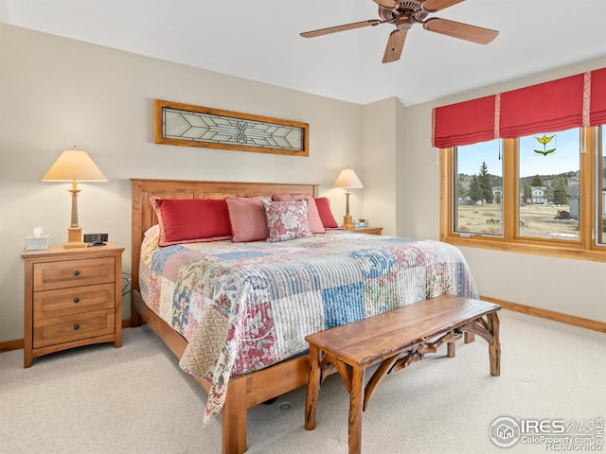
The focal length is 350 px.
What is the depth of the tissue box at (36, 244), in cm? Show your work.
Edge pixels: (24, 243), (48, 242)
Real span ≈ 17.0 cm
Span in pixels = sqrt((48 - 24)^2 + (243 - 242)^2) = 24 px
Depth = focal length * real span / span in pixels = 350 * 17.0 / 24 = 247.9 cm
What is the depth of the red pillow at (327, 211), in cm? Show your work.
Edge pixels: (320, 197), (331, 228)
Real span ≈ 36.2 cm
Span in pixels = sqrt((331 - 320)^2 + (228 - 197)^2) = 33 px
Depth = focal length * real span / span in pixels = 350 * 36.2 / 33 = 383.9 cm
